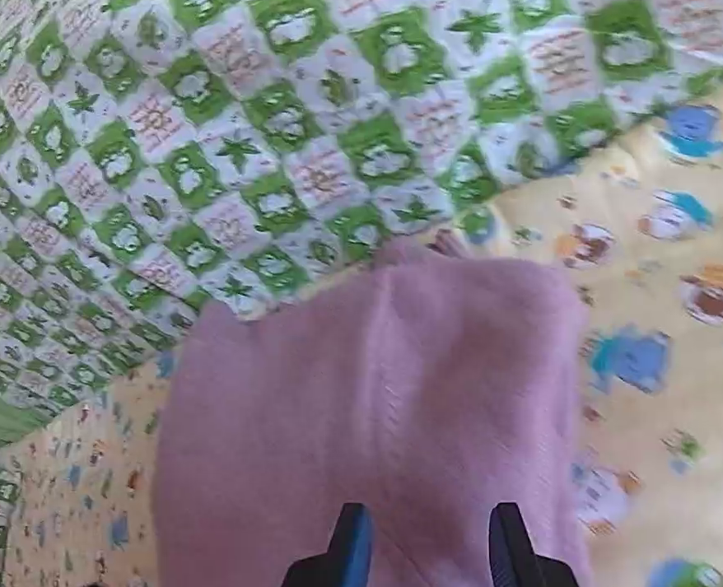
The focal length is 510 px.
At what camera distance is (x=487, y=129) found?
0.889ft

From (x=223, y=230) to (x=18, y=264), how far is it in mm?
223

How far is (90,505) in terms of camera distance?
0.41 metres

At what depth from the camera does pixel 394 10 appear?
0.22 m

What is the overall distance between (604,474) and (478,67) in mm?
196

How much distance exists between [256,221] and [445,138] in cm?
13.6

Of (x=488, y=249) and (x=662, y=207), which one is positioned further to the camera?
(x=488, y=249)

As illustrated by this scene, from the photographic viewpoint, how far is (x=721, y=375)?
0.486 ft

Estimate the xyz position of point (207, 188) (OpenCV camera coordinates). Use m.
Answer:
(-0.101, -0.071, 0.319)

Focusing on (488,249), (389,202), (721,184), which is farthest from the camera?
(389,202)

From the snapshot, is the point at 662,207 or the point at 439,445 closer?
the point at 439,445

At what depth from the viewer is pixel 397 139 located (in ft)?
0.88

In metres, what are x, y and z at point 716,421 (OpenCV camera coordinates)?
(0.122, 0.040, 0.141)

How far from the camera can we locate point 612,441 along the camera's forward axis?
16.4cm

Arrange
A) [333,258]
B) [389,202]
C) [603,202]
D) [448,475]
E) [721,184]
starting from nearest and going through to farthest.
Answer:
[448,475] < [721,184] < [603,202] < [389,202] < [333,258]

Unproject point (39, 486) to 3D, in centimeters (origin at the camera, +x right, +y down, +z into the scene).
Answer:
(-41.9, 21.7, 52.0)

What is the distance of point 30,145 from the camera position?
1.018ft

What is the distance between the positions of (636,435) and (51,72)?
39.5cm

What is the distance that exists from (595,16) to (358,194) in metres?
0.17

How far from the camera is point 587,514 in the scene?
0.510 feet

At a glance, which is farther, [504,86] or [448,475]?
[504,86]

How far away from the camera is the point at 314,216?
1.055ft

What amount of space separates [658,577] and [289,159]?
0.921 ft
